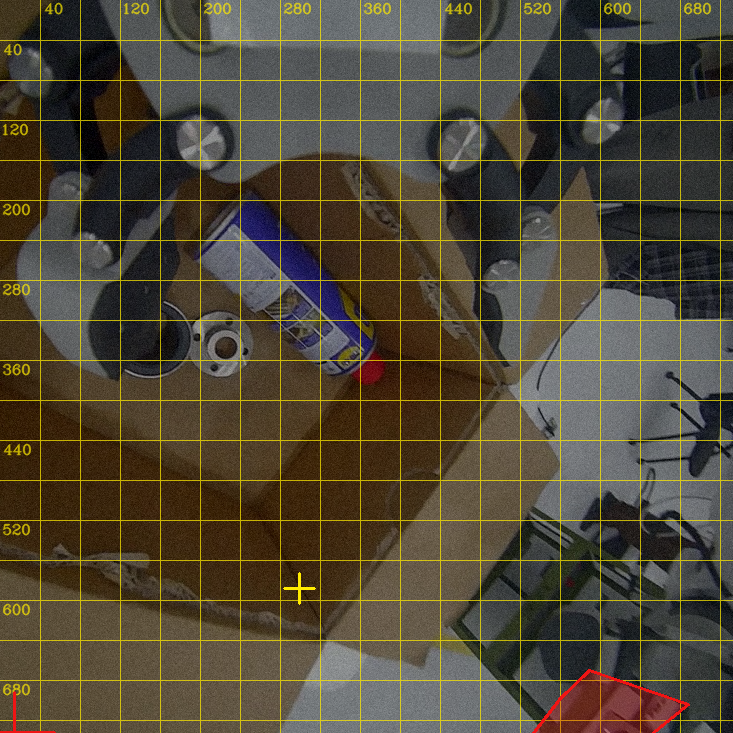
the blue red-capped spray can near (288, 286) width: 6.2 centimeters
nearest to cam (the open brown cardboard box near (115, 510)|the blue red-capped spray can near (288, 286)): the open brown cardboard box
